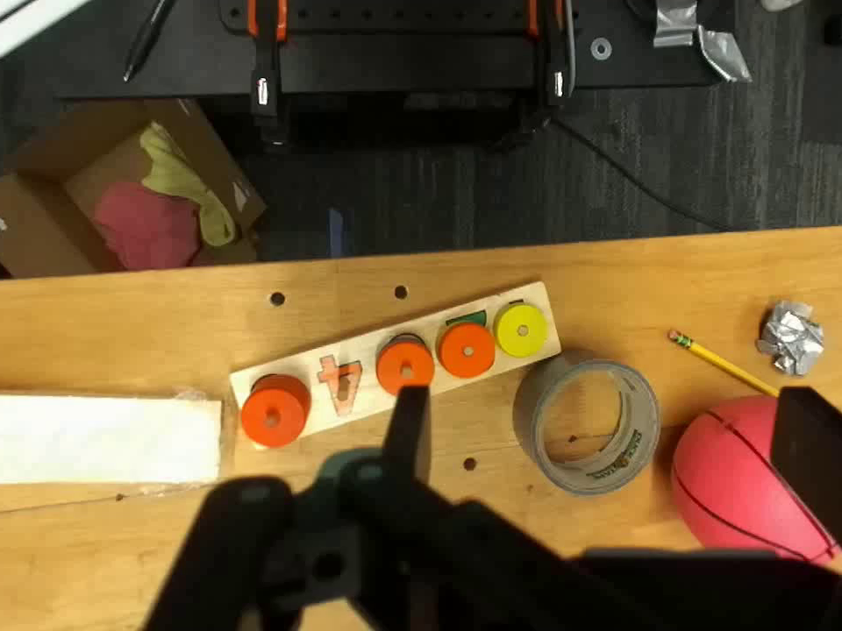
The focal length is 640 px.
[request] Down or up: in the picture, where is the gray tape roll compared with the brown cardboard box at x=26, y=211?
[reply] Down.
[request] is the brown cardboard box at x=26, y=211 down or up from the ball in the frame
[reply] Up.
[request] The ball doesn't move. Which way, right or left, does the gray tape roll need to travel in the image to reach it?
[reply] Right.
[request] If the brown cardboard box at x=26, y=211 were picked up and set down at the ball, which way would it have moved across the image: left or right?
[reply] Right.
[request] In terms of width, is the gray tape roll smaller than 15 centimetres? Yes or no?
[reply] Yes.
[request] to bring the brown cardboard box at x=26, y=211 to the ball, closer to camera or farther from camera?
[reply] Closer.
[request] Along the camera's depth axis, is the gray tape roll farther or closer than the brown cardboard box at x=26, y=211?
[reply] Closer.
